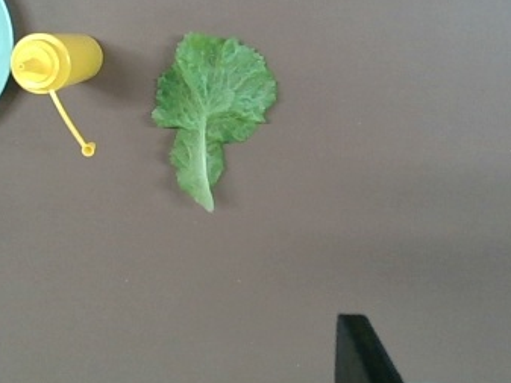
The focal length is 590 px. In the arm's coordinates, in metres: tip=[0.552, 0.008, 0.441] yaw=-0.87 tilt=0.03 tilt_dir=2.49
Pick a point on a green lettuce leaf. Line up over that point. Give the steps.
Green lettuce leaf: pixel (213, 105)
Spot straight below the gripper: (204, 123)
Gap right in the picture: about 0.008 m
Gap up in the picture: about 0.018 m
Picture right, in the arm's axes = (cos(yaw), sin(yaw)) = (cos(-0.87), sin(-0.87)) = (0.645, -0.764)
Picture up, in the arm's axes = (-sin(yaw), cos(yaw)) = (0.764, 0.645)
Move = gap right * picture right + gap up * picture up = 0.008 * (0.645, -0.764) + 0.018 * (0.764, 0.645) = (0.019, 0.005) m
New position = tip + move = (0.552, 0.008) + (0.019, 0.005) = (0.571, 0.013) m
Length of the move = sqrt(0.019^2 + 0.005^2) = 0.01965 m
Already lined up (within 0.02 m)? 0.01965 < 0.02, so yes
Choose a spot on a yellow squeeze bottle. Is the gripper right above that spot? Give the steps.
Yellow squeeze bottle: pixel (56, 62)
Spot straight below the gripper: (204, 123)
Gap right in the picture: about -0.108 m
Gap up in the picture: about 0.065 m
Picture right, in the arm's axes = (cos(yaw), sin(yaw)) = (cos(-0.87), sin(-0.87)) = (0.645, -0.764)
Picture up, in the arm's axes = (-sin(yaw), cos(yaw)) = (0.764, 0.645)
Move = gap right * picture right + gap up * picture up = -0.108 * (0.645, -0.764) + 0.065 * (0.764, 0.645) = (-0.020, 0.124) m
New position = tip + move = (0.552, 0.008) + (-0.020, 0.124) = (0.532, 0.132) m
Length of the move = sqrt((-0.020)^2 + 0.124^2) = 0.126 m
Lined up (within 0.02 m)? 0.126 >= 0.02, so no
